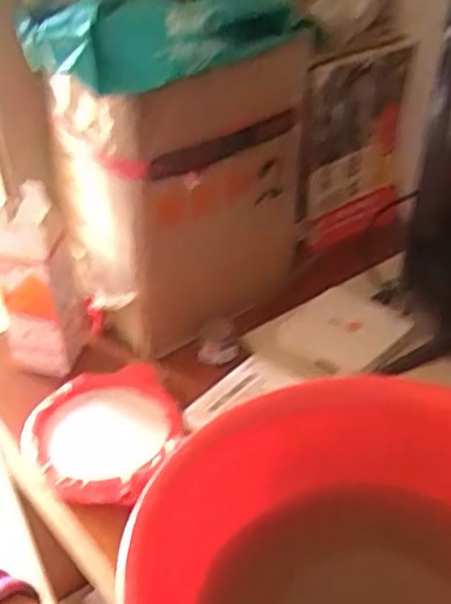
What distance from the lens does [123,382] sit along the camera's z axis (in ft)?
2.451

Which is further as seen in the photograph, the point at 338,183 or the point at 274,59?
the point at 338,183

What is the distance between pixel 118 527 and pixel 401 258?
462 mm

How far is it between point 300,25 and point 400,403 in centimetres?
36.4

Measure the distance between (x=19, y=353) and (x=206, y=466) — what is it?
1.044ft

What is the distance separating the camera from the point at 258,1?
0.676 metres

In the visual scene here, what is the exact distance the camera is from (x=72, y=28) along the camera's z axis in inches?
24.80

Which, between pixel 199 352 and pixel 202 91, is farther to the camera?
pixel 199 352

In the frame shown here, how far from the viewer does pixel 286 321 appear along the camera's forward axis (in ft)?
2.646

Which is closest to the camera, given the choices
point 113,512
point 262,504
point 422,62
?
point 262,504

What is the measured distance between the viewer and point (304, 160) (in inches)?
35.37

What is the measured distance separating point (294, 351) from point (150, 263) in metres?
0.179

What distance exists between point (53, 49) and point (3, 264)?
205mm

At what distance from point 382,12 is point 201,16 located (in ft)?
1.075

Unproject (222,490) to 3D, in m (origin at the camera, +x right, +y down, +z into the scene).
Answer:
(-0.002, 0.149, 0.567)

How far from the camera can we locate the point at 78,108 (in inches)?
26.79

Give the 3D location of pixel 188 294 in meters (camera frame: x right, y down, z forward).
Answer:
(-0.041, -0.005, 0.798)

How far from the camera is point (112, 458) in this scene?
2.331 feet

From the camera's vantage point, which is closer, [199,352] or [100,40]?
[100,40]

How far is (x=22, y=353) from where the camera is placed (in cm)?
78.6

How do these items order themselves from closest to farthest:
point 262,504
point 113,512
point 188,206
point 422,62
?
point 262,504
point 113,512
point 188,206
point 422,62

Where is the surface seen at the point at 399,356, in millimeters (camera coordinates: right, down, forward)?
(178, 59, 773)

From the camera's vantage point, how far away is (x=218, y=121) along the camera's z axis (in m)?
0.689
